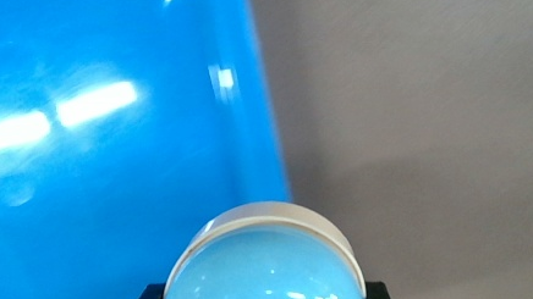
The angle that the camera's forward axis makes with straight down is 11 deg.
